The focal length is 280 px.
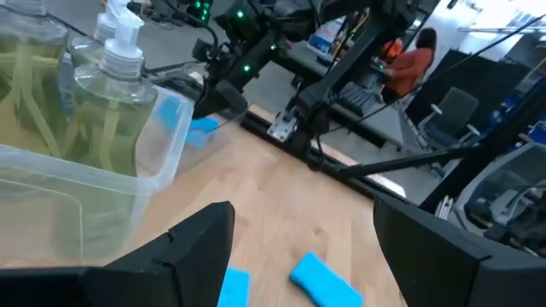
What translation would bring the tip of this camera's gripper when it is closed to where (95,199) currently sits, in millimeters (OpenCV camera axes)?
(-161, 17, 121)

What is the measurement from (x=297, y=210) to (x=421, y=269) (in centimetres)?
46.4

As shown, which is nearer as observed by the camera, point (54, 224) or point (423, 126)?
point (54, 224)

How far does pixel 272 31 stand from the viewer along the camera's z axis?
1.507 feet

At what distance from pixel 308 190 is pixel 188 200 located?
0.897 feet

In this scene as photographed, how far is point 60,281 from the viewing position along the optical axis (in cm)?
3.6

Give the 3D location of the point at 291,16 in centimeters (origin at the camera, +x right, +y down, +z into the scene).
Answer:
(2.7, -23.1, 45.5)

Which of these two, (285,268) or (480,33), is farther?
(480,33)

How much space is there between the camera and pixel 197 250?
0.232 feet

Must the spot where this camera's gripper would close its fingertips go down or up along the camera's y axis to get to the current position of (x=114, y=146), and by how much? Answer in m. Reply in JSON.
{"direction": "up", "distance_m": 0.028}

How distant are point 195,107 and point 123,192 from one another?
12.48 inches

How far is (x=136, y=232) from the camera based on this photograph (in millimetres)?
347

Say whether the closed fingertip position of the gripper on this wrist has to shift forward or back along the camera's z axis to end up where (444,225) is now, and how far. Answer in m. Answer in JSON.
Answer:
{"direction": "back", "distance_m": 0.034}

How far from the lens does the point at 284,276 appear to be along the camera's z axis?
0.39 m

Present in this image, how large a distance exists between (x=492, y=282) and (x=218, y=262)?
0.227ft

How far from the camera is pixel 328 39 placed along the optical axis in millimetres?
1338

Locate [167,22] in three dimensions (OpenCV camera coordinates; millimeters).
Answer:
(-1664, -2068, 4242)

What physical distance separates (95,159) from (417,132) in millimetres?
5293

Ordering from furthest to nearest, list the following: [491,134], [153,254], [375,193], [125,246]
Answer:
[375,193] > [491,134] > [125,246] > [153,254]

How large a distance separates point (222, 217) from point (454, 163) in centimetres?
70.4

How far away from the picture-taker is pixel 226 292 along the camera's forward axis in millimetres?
319

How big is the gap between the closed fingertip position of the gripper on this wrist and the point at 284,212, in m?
0.41

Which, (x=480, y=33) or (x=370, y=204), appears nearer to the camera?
(x=370, y=204)

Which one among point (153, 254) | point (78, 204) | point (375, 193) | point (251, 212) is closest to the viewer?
point (153, 254)

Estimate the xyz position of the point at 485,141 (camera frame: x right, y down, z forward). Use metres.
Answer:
(0.447, -0.032, 0.582)

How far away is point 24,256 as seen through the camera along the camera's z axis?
27.1 cm

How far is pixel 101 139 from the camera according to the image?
9.21 inches
